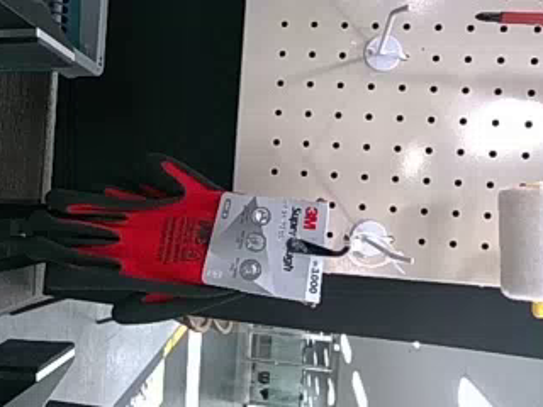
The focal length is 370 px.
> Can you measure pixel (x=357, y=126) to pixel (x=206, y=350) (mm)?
3942mm
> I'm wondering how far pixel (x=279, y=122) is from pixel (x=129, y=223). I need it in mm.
172mm
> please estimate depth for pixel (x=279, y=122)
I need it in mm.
364mm
